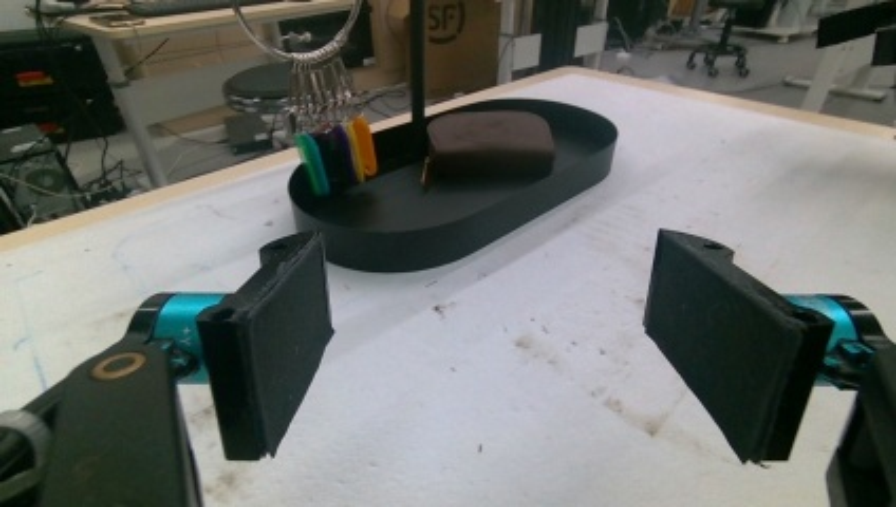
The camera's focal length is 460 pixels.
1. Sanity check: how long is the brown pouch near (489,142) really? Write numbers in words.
Four inches.
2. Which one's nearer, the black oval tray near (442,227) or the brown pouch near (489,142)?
The black oval tray.
